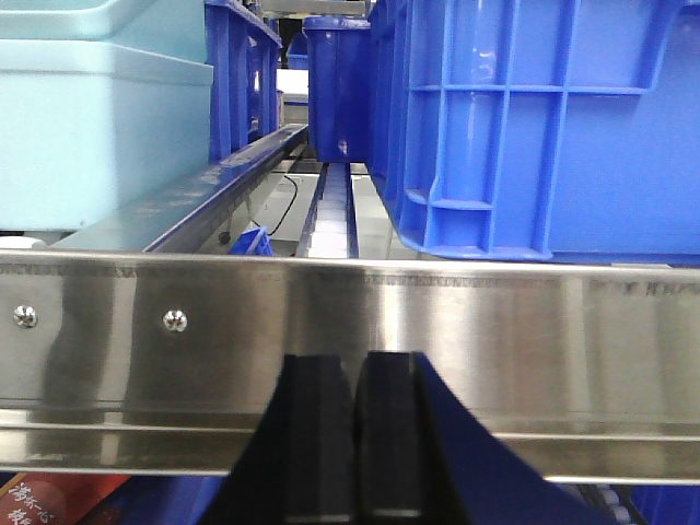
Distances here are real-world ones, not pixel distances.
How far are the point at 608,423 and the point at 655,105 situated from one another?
0.487 feet

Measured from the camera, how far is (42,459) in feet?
0.734

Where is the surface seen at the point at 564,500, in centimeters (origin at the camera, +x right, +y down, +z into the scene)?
(2.6, 3.2, 6.7)

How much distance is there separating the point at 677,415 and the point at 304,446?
20.5 cm

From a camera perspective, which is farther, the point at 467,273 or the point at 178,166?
the point at 178,166

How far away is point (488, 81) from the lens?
0.830 ft

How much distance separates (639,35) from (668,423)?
17.0cm

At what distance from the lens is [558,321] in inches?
8.42

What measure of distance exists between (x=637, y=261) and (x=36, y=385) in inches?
11.18

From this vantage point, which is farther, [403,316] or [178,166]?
[178,166]

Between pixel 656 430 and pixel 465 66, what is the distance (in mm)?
178

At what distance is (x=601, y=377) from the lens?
0.216 m

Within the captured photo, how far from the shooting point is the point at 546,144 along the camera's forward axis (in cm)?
26.1

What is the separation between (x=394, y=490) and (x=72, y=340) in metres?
0.173

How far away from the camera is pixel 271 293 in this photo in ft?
0.653

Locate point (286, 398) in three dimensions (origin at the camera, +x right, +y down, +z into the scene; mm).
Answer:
(-11, 27, 94)

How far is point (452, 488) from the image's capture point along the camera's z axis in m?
0.069

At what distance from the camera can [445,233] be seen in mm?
274

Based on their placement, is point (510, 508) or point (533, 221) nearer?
point (510, 508)

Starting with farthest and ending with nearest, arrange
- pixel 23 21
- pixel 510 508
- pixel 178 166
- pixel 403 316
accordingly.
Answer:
pixel 178 166, pixel 23 21, pixel 403 316, pixel 510 508

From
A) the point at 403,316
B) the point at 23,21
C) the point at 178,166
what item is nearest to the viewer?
the point at 403,316

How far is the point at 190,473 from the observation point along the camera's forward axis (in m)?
0.227

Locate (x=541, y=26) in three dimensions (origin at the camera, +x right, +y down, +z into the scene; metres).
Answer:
(0.087, -0.098, 0.248)
